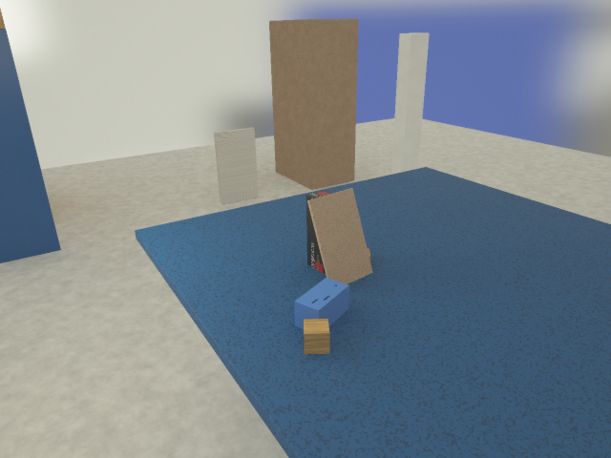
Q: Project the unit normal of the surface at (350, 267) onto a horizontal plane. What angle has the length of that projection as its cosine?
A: 21 deg
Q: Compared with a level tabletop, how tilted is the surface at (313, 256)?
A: 90 deg
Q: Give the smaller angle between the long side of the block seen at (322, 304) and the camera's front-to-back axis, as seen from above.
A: 36 deg
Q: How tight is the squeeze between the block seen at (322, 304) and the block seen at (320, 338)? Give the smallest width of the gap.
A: 0.9 centimeters
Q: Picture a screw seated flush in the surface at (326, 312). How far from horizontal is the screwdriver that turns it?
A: 1 deg
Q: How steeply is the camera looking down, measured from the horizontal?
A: 23 deg
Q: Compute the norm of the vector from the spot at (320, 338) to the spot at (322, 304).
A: 7.6 centimeters
